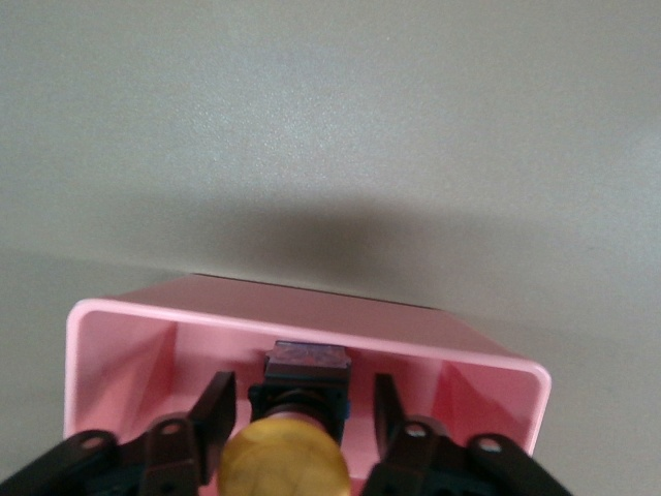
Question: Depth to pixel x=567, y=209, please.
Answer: 185mm

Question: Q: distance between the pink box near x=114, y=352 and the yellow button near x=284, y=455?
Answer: 69mm

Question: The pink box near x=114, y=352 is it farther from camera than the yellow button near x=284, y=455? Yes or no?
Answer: Yes

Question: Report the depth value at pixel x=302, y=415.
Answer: 121mm

